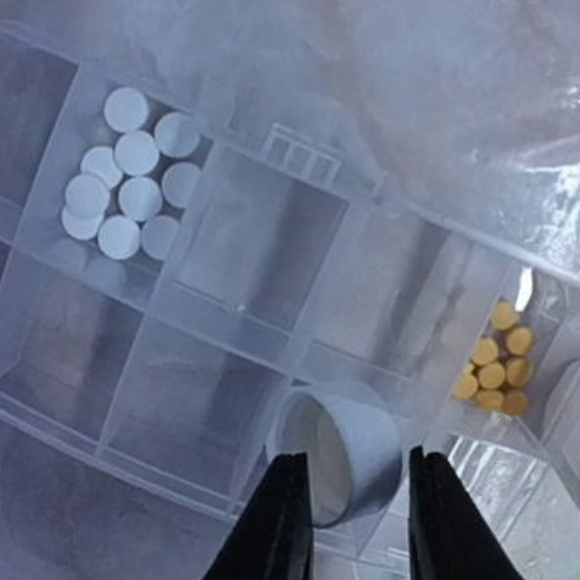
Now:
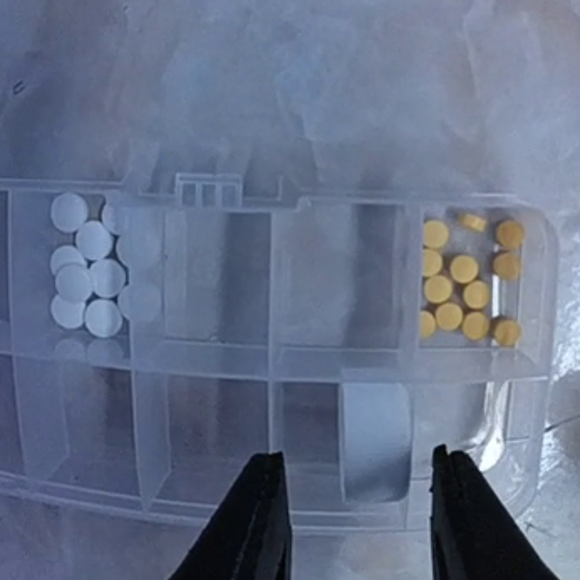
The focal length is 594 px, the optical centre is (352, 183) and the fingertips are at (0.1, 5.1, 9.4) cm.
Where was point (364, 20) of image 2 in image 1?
out of view
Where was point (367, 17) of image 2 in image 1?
out of view
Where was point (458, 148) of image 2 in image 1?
[324, 70]
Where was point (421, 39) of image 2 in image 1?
out of view
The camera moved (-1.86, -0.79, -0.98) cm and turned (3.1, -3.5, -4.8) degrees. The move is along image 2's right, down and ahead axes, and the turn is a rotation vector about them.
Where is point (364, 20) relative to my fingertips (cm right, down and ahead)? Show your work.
In image 1: out of view, so can't triangulate
Depth by eye ≈ 11.9 cm
Right of the camera = (x - centre x) · depth / focal length = (364 - 352) · 11.9 / 594 = 0.2 cm
Down from the camera = (y - centre y) · depth / focal length = (20 - 183) · 11.9 / 594 = -3.3 cm
Offset = (right, down, depth) - fingertips = (0.2, -3.3, 11.9) - (0.1, 5.1, 9.4) = (0.1, -8.4, 2.5) cm
Between the fingers? no
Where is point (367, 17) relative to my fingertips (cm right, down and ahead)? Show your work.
In image 1: out of view, so can't triangulate
Depth by eye ≈ 11.9 cm
Right of the camera = (x - centre x) · depth / focal length = (367 - 352) · 11.9 / 594 = 0.3 cm
Down from the camera = (y - centre y) · depth / focal length = (17 - 183) · 11.9 / 594 = -3.3 cm
Offset = (right, down, depth) - fingertips = (0.3, -3.3, 11.9) - (0.1, 5.1, 9.4) = (0.2, -8.4, 2.5) cm
Between the fingers? no
